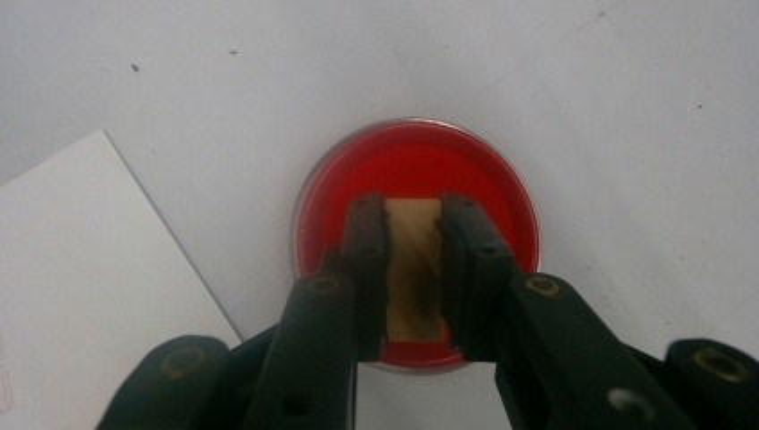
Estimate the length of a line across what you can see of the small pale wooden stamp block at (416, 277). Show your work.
Actual size: about 3.4 cm
Edges: (415, 199), (417, 342)
Size in pixels = sqrt((417 - 415)^2 + (342 - 199)^2) = 143 px
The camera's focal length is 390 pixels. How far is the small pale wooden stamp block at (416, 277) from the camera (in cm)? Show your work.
Distance from the camera = focal length * actual size / size in pixels = 390 * 3.4 / 143 = 9.3 cm
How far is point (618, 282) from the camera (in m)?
0.140
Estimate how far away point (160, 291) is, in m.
0.122
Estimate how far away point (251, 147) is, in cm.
13.2
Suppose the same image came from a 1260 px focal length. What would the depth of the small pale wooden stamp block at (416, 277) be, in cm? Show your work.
Distance from the camera = focal length * actual size / size in pixels = 1260 * 3.4 / 143 = 30.0 cm
